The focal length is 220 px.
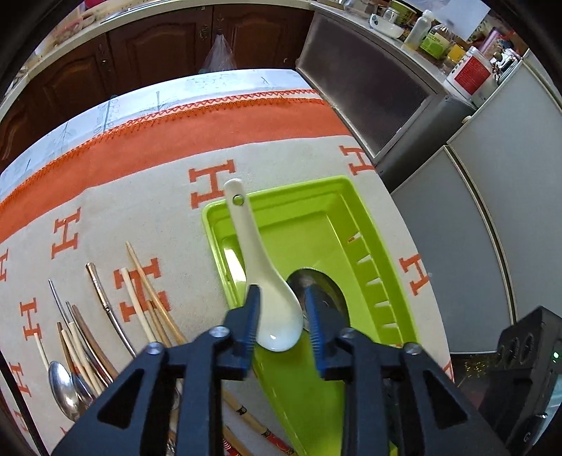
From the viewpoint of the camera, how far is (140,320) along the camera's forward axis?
133 millimetres

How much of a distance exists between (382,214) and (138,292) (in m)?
0.249

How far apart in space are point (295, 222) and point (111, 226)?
17.2 cm

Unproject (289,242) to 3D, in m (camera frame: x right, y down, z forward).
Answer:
(0.008, 0.004, 0.182)

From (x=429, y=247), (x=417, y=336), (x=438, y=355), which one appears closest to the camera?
(x=417, y=336)

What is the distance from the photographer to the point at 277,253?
0.580ft

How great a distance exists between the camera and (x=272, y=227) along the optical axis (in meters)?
0.183

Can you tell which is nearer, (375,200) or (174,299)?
(174,299)

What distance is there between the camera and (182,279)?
0.155 metres

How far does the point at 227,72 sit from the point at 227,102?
10.5cm

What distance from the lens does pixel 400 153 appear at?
48.3 centimetres

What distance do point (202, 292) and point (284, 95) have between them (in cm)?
27.5

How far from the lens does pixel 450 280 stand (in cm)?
42.5

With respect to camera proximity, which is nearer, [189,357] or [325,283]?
[189,357]

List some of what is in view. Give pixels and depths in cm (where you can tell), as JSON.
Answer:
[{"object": "white spoon", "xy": [270, 298]}, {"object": "green tray", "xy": [316, 218], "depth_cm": 19.5}]

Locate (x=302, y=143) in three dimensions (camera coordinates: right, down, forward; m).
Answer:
(0.026, -0.108, 0.230)

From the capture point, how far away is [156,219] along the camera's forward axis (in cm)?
16.6

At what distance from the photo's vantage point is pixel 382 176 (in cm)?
58.7
